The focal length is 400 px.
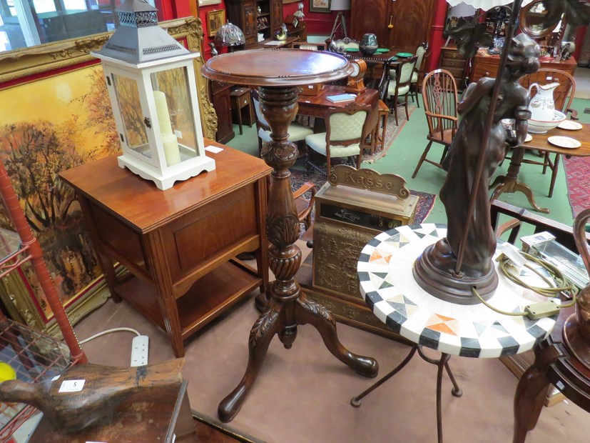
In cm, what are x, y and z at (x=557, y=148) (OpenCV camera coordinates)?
(182, -51, 277)

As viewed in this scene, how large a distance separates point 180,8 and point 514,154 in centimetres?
266

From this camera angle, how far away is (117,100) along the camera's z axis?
1648 millimetres

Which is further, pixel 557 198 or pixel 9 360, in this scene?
pixel 557 198

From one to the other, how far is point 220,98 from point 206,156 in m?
2.61

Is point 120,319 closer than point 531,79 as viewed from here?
Yes

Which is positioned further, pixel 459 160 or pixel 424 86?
pixel 424 86

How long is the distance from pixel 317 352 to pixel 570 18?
1.60 meters

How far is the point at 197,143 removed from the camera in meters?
1.71

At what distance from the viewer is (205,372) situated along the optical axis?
5.99 ft

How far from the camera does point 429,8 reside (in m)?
6.08

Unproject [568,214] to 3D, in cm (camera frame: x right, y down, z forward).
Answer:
(218, -5, 319)

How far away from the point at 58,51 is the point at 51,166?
19.6 inches

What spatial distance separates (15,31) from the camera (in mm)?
1613

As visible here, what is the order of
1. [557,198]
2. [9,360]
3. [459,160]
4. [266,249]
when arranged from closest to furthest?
[459,160]
[9,360]
[266,249]
[557,198]

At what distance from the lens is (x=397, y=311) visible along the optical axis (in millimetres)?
1095

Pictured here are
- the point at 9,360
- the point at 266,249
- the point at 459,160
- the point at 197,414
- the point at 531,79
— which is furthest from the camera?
the point at 531,79

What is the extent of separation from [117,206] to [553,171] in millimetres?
3473

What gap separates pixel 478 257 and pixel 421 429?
86 cm

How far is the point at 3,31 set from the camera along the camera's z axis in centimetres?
157

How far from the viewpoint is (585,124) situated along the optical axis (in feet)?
10.5

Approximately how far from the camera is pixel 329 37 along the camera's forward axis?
24.0ft

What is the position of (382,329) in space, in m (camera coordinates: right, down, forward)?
(0.44, 0.54, 1.99)
